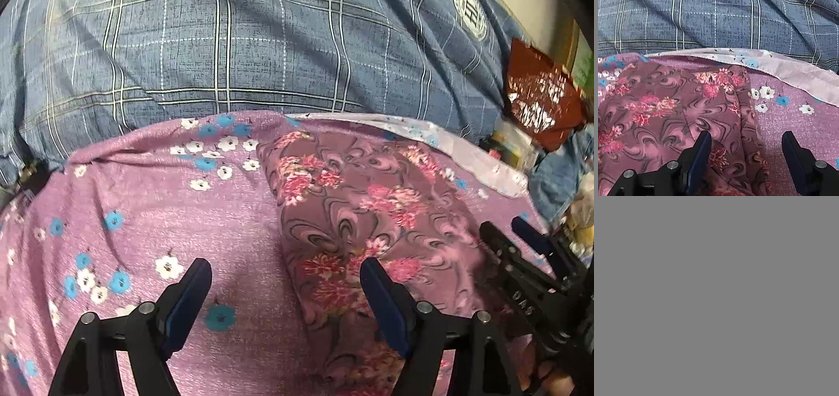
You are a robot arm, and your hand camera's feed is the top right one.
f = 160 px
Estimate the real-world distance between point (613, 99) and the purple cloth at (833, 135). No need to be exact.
Somewhere around 31 centimetres.
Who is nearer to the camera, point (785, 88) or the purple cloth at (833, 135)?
The purple cloth at (833, 135).
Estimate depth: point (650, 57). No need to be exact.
Roughly 30 centimetres.
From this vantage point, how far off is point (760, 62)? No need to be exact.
Its depth is about 26 centimetres.
